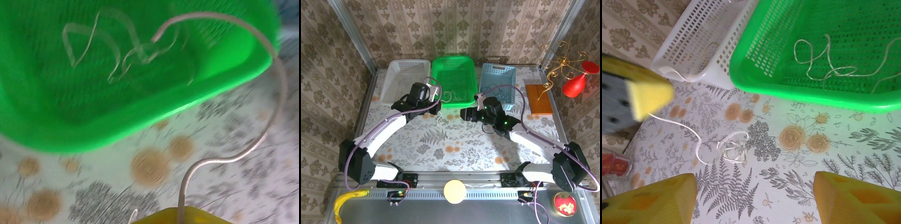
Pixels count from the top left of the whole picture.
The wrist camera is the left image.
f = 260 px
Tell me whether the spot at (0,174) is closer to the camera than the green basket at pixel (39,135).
No.
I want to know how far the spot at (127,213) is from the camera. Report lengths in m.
0.256 meters.
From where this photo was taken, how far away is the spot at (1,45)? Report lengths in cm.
25.2 centimeters.
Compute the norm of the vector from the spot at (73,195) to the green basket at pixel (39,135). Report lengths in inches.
4.0 inches.
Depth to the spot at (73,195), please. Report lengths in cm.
25.4 centimeters.
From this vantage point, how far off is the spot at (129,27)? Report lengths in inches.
12.7 inches.
